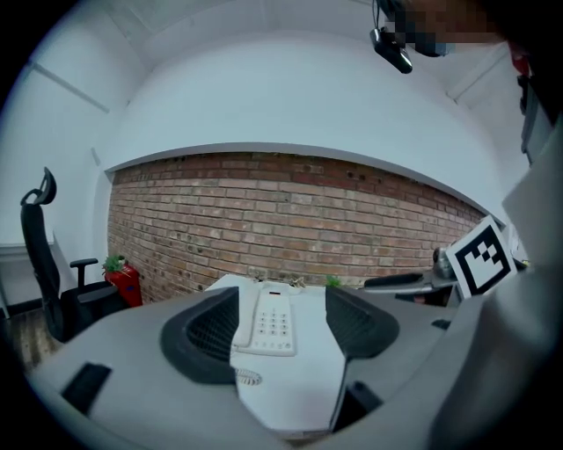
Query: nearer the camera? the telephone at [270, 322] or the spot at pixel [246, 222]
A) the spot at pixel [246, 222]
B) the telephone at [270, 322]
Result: B
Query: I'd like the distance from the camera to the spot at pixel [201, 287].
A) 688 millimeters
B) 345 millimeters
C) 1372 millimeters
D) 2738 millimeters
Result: A
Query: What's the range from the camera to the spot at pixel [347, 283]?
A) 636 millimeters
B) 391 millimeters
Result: A
